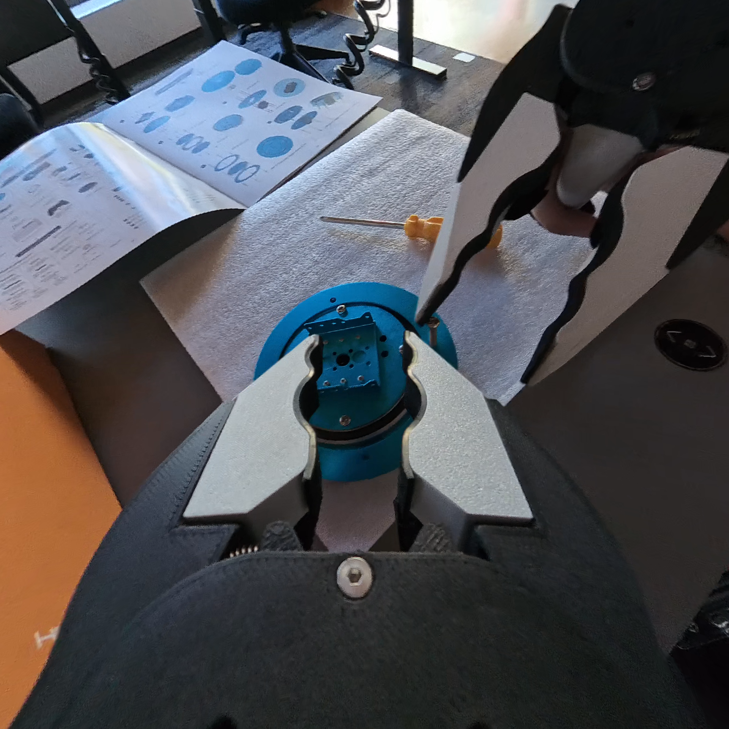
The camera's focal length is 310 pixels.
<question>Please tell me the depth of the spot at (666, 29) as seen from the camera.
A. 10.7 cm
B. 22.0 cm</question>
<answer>A. 10.7 cm</answer>
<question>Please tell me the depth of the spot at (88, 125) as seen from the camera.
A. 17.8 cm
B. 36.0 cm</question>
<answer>B. 36.0 cm</answer>
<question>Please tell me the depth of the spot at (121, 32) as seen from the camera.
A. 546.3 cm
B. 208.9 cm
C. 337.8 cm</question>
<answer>B. 208.9 cm</answer>
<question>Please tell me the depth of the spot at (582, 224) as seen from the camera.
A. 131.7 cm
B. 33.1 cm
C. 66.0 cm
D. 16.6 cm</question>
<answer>D. 16.6 cm</answer>
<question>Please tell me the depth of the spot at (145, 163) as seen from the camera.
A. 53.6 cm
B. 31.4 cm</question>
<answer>B. 31.4 cm</answer>
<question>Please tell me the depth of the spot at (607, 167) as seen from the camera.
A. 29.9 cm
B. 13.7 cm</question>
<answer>B. 13.7 cm</answer>
